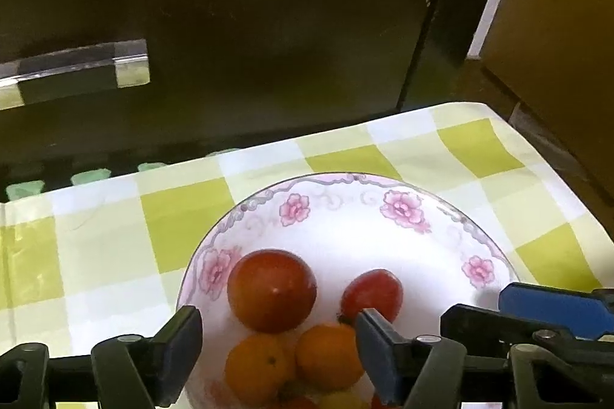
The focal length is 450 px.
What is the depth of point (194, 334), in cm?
13.0
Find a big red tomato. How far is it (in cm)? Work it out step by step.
Position in the image: (273, 298)
Opposite edges: (226, 292), (317, 292)
Apparent span = 317 - 226 = 91 px
Real span ~ 4.2 cm
Distance from the camera = focal length * real span / apparent span = 450 * 4.2 / 91 = 20.8 cm
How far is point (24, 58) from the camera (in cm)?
20.4
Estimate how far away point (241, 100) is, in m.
0.279
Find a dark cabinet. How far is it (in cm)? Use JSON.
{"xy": [161, 4], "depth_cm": 21.3}
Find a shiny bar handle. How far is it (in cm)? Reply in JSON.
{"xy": [68, 80], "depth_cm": 20.9}
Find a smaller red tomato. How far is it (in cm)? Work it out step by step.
Position in the image: (371, 295)
Opposite edges: (341, 298), (403, 294)
Apparent span = sqrt((403 - 341)**2 + (298 - 294)**2) = 62 px
Real span ~ 3.2 cm
Distance from the camera = focal length * real span / apparent span = 450 * 3.2 / 62 = 23.2 cm
